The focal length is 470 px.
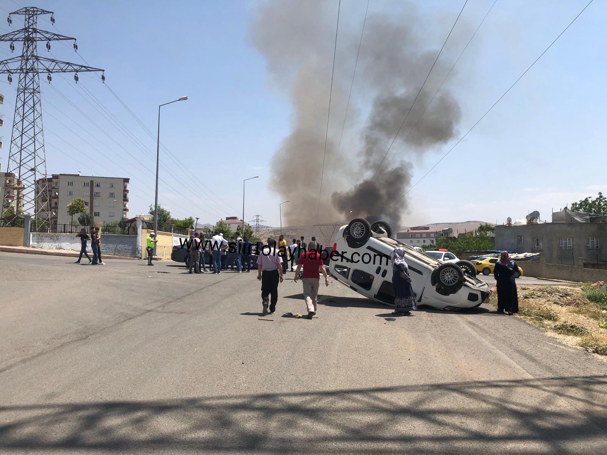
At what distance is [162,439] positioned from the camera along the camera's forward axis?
3199mm

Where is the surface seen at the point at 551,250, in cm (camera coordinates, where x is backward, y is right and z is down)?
(-4450, 2367, 223)

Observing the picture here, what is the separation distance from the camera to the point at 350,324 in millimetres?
8242

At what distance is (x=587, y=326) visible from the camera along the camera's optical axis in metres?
9.01

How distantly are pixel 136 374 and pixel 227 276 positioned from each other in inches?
485

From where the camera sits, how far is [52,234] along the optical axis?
2939 cm

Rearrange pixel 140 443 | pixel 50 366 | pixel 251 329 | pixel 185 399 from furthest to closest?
pixel 251 329, pixel 50 366, pixel 185 399, pixel 140 443

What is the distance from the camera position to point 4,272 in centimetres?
1081

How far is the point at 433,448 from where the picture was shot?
3127 millimetres

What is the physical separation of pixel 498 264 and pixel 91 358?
893 cm

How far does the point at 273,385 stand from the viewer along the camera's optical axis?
4.47 meters

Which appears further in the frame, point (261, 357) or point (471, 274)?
point (471, 274)

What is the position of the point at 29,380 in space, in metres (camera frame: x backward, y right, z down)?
(-4.65, -2.73, 1.52)

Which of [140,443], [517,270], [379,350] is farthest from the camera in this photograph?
[517,270]

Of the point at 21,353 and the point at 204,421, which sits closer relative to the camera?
the point at 204,421

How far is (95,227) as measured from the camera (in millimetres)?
16906

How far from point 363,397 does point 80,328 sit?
16.7ft

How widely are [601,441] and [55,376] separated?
192 inches

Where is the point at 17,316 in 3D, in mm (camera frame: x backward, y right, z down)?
(-7359, -4514, 1411)

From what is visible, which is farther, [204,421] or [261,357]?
[261,357]

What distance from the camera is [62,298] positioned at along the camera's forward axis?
8898mm

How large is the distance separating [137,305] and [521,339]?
282 inches

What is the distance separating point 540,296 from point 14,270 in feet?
45.9
